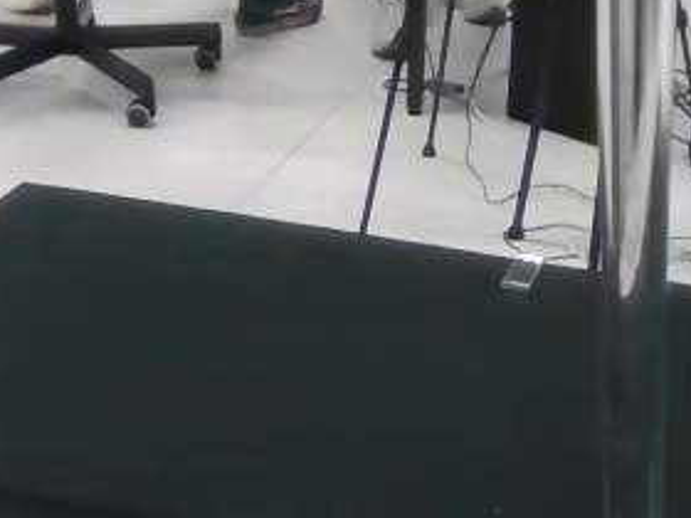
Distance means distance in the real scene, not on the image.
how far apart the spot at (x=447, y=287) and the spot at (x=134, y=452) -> I get 24 centimeters.
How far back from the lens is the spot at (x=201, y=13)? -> Close to 389 centimeters.
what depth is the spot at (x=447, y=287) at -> The camera is 89 centimeters from the spot at (x=447, y=287).
